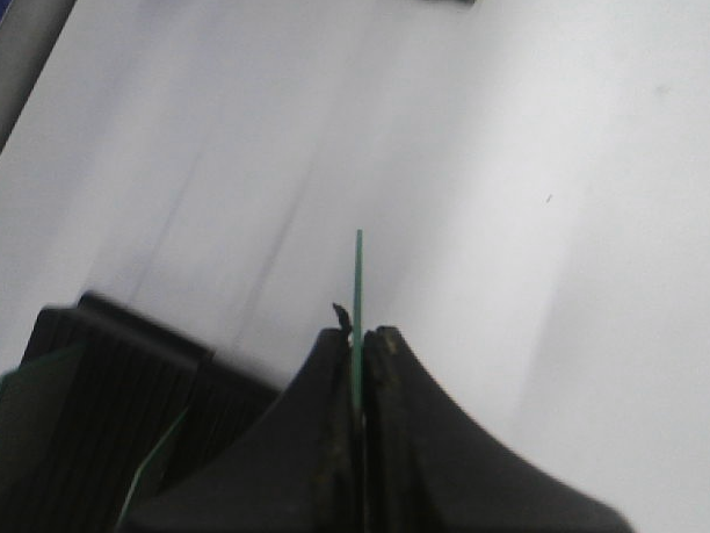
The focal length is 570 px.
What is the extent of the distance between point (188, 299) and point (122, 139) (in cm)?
11.6

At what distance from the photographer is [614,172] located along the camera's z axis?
0.28m

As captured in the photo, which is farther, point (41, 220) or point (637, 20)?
point (41, 220)

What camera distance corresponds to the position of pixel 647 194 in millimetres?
273

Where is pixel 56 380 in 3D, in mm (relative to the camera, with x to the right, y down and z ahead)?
(-139, 53, 270)

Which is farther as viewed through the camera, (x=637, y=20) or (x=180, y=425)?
(x=637, y=20)

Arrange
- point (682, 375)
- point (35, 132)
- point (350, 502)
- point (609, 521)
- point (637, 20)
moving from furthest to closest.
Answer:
1. point (35, 132)
2. point (637, 20)
3. point (682, 375)
4. point (350, 502)
5. point (609, 521)

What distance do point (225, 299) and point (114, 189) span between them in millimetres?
106

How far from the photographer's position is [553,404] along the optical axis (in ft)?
0.87

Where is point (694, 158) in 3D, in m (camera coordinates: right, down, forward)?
(0.161, -0.051, 0.271)

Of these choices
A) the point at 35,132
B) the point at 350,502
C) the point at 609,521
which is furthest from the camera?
the point at 35,132

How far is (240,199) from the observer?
328 millimetres

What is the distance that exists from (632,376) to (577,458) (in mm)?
44

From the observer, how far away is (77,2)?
0.39 meters

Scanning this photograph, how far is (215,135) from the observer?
0.34 metres

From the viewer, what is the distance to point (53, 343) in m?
0.30

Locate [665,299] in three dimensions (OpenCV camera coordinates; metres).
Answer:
(0.142, 0.015, 0.263)

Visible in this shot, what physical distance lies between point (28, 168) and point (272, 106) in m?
0.17

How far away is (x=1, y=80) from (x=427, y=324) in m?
0.31

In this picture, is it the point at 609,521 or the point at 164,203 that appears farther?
the point at 164,203

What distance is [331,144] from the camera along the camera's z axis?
0.32 m

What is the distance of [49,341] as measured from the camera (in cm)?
29.8

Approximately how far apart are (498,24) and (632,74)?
75mm
